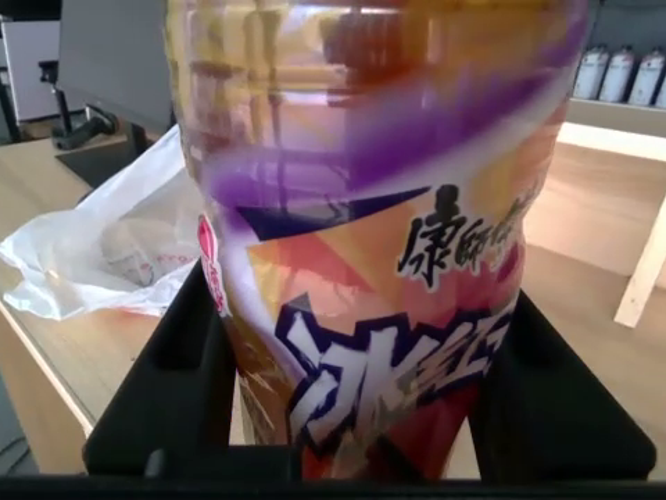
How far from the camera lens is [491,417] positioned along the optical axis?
83mm

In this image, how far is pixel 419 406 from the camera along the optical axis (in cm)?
8.1

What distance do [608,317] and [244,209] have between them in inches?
19.01

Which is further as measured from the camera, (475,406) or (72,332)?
(72,332)

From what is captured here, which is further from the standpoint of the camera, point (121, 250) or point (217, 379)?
point (121, 250)

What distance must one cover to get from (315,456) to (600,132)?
0.395m

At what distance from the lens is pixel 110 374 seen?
35.0cm

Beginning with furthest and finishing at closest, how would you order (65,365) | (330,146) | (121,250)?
(121,250), (65,365), (330,146)

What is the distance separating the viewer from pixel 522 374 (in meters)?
0.078

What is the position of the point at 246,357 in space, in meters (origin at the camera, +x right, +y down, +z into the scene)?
(-0.016, 0.020, 0.084)

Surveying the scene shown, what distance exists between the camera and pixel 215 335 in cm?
8.4

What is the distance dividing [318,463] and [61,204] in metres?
0.690

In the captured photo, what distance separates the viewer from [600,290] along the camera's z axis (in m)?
0.486

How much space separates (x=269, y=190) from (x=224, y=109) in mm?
13

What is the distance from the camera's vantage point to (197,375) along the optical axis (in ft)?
0.245

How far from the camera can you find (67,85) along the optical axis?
842mm

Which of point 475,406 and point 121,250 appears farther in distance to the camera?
point 121,250

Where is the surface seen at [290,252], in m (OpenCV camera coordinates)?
(-0.006, 0.000, 0.066)

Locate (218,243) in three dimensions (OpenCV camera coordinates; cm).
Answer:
(-1.9, -0.1, 7.3)

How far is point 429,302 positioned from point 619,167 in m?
0.491

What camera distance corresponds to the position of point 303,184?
0.199 ft

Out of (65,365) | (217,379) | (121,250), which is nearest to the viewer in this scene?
(217,379)
